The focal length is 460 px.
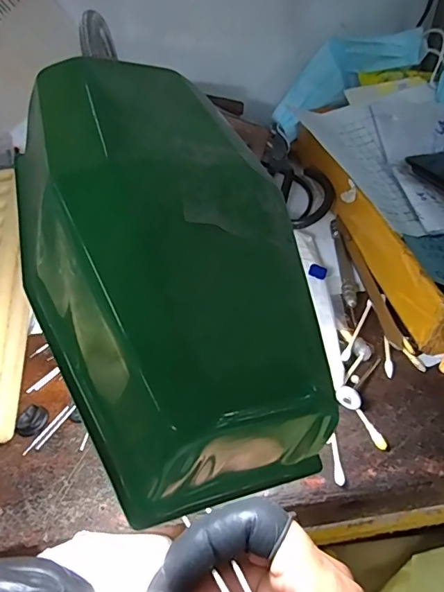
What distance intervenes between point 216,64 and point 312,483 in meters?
0.413

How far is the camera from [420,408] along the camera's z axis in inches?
10.89

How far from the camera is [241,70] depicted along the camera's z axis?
481 mm

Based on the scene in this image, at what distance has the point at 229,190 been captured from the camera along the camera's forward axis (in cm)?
14.4

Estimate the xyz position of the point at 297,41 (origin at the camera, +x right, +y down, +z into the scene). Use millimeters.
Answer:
(79, -265, 475)

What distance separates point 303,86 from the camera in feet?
1.501

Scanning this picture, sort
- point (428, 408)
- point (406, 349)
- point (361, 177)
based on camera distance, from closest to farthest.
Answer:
point (428, 408) < point (406, 349) < point (361, 177)

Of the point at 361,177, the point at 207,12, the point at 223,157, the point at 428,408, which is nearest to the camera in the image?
the point at 223,157

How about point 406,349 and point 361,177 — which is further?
point 361,177

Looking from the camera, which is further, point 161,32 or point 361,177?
point 161,32

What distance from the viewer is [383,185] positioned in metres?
0.378

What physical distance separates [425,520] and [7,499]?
0.293m

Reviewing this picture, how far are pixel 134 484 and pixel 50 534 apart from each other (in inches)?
5.83

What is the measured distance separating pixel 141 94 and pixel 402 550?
1.447 feet

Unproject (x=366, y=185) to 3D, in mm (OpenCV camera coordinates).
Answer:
(118, -90, 372)

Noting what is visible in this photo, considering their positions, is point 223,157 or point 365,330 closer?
point 223,157

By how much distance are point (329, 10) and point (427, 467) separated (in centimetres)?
43.7

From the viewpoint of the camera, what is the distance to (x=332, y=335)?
305 mm

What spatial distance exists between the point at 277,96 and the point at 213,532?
455 mm

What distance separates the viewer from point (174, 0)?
1.412 feet

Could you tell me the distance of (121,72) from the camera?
0.184m

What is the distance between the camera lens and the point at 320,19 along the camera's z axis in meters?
0.466

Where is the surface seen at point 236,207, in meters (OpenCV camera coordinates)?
(0.005, -0.027, 0.141)
